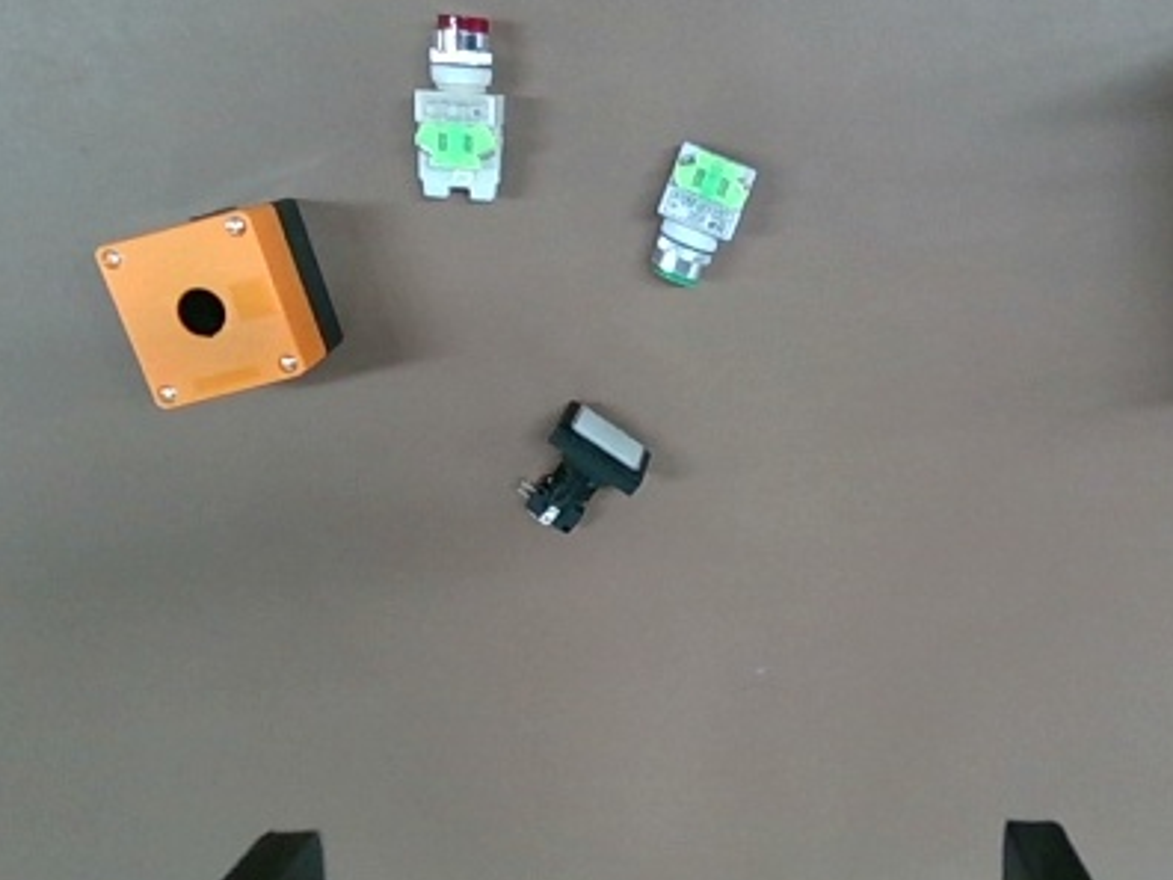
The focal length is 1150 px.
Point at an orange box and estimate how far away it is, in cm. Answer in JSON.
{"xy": [223, 303], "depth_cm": 51.3}
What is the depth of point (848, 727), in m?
0.658
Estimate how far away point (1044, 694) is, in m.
0.658
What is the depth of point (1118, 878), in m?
0.697
